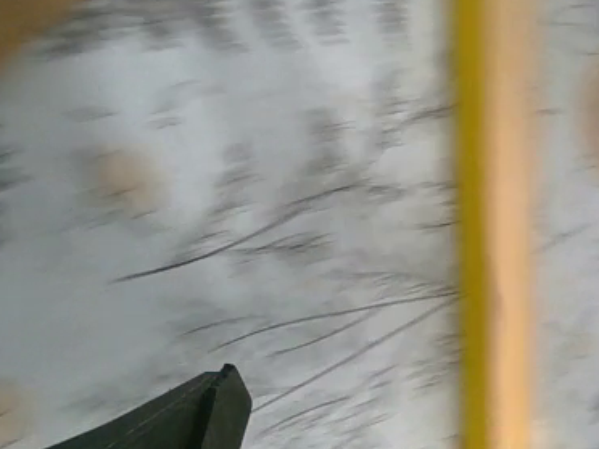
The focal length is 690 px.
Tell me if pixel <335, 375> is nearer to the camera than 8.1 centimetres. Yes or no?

no

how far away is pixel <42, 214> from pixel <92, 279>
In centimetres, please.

1.8

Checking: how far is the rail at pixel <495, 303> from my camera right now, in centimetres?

18.6

